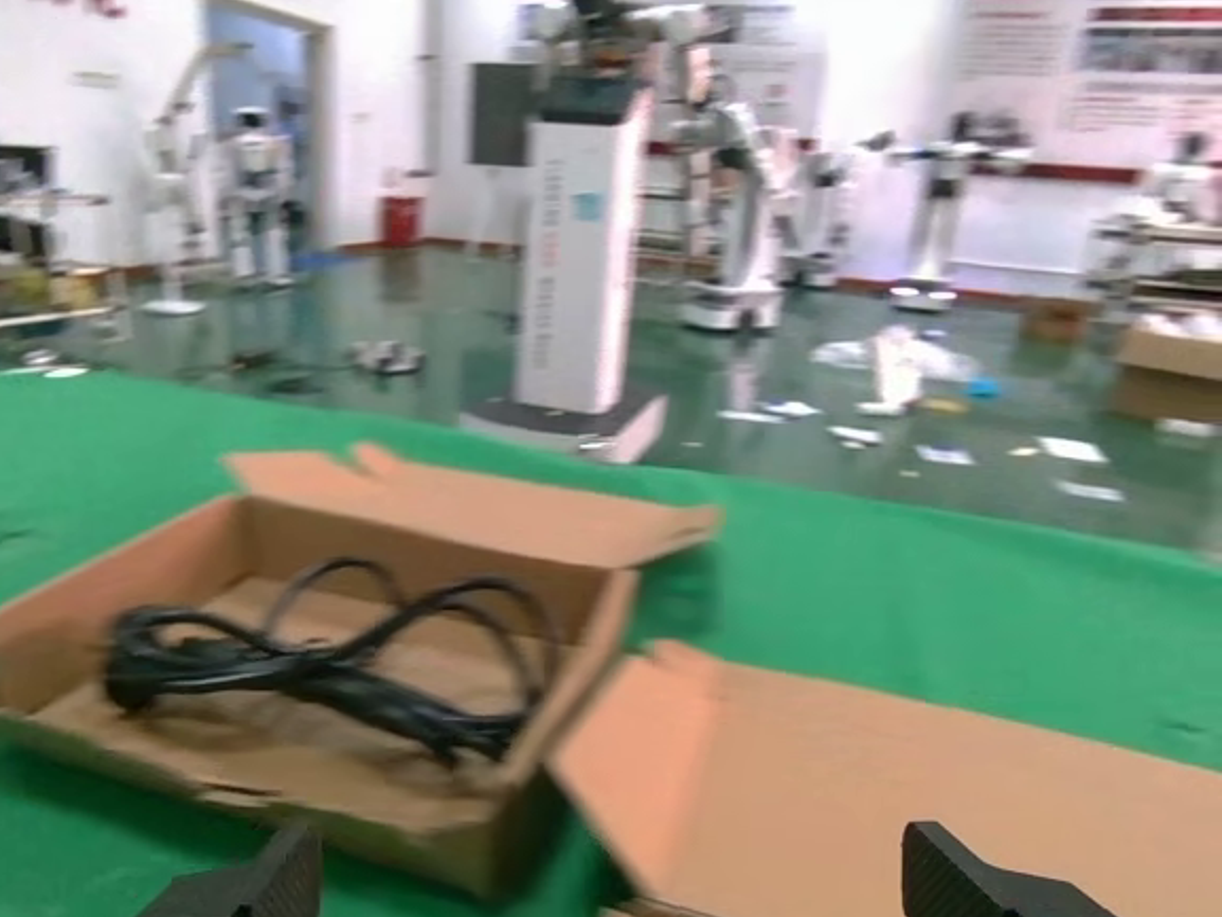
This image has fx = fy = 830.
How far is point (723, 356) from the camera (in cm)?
474.4
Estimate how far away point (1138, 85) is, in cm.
551.7
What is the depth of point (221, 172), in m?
5.619
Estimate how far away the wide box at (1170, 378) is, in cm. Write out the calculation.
Physical span ≈ 38.3 cm
Edge pixels: (1164, 417), (1178, 336)
Span in the image = √((1178 - 1164)² + (417 - 336)²) = 82 px
Depth = focal length × physical span / span in the image = 830 × 38.3 / 82 = 387.7 cm
